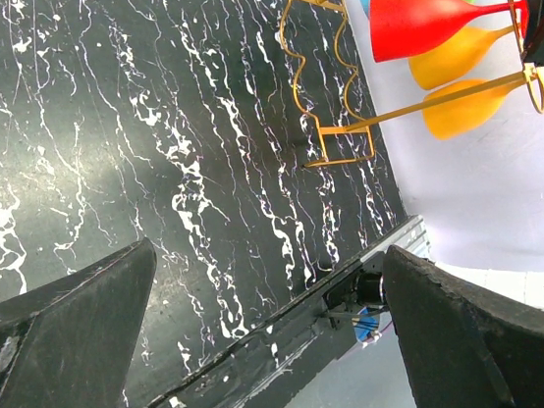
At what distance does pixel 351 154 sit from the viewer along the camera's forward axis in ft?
2.476

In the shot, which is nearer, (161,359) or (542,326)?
(542,326)

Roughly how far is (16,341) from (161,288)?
0.409m

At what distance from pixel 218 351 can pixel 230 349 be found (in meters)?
0.019

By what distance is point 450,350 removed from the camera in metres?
0.091

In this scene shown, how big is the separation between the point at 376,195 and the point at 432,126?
0.228 meters

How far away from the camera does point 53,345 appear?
8.0 centimetres

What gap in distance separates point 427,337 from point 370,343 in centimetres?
67.6

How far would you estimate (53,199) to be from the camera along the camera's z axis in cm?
39.4

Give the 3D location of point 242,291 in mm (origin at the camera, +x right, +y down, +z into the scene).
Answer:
(-42, 123, 541)

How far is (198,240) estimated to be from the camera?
505 mm

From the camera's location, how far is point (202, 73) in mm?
540

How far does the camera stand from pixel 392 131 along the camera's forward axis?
0.859 metres

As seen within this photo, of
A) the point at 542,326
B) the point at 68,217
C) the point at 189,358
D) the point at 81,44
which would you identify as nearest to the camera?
the point at 542,326

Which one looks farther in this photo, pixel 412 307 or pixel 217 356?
pixel 217 356

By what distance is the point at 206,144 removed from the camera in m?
0.530

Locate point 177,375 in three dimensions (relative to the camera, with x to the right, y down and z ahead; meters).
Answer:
(-0.113, 0.205, 0.461)
